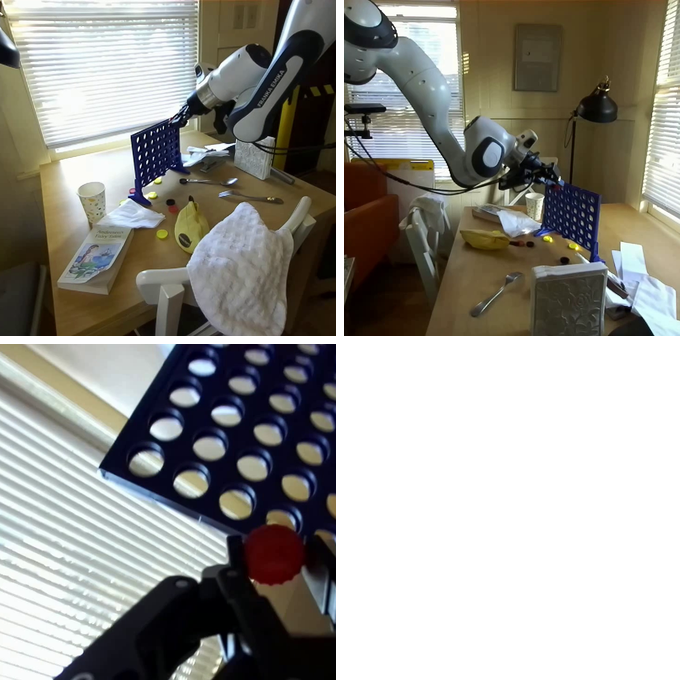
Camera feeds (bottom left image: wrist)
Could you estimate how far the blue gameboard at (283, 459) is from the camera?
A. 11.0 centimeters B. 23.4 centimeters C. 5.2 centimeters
B. 23.4 centimeters
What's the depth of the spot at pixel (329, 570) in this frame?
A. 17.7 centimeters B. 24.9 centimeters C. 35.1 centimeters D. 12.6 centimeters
D. 12.6 centimeters
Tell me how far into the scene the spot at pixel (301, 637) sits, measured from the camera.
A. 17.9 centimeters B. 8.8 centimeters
B. 8.8 centimeters
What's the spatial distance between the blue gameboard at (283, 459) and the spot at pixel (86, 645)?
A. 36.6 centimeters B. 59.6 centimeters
B. 59.6 centimeters
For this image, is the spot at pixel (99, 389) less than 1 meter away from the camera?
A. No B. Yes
B. Yes
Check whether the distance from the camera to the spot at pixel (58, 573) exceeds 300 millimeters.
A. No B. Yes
B. Yes
